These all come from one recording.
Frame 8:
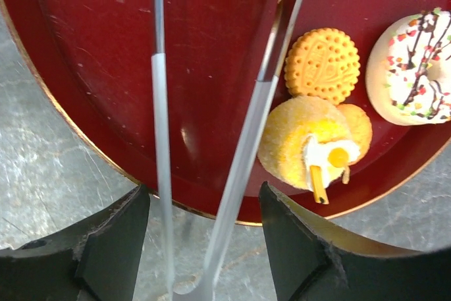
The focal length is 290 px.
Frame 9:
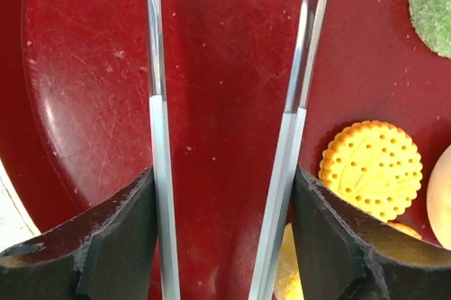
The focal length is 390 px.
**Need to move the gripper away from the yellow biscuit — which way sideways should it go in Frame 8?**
Left

